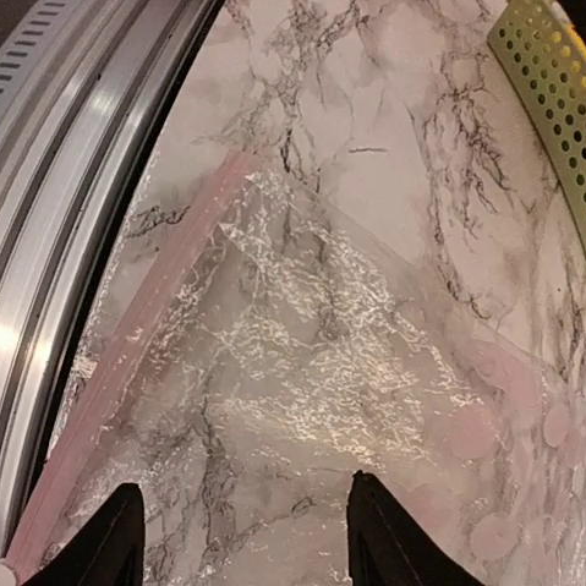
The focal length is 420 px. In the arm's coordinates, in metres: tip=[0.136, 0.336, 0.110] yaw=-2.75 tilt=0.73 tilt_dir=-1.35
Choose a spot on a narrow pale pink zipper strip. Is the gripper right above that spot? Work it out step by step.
Narrow pale pink zipper strip: pixel (105, 390)
Going straight down, the gripper lands at: (207, 454)
Offset right in the picture ≈ -0.048 m
Offset up in the picture ≈ 0.030 m
Picture right, in the arm's axes = (cos(yaw), sin(yaw)) = (cos(-2.75), sin(-2.75)) = (-0.924, -0.382)
Picture up, in the arm's axes = (-sin(yaw), cos(yaw)) = (0.382, -0.924)
Move = offset right * picture right + offset up * picture up = -0.048 * (-0.924, -0.382) + 0.030 * (0.382, -0.924) = (0.056, -0.009) m
Target = tip + move = (0.136, 0.336) + (0.056, -0.009) = (0.192, 0.327) m
Length of the move = sqrt(0.056^2 + (-0.009)^2) = 0.057 m
Lined up (within 0.02 m)? 0.057 >= 0.02, so no
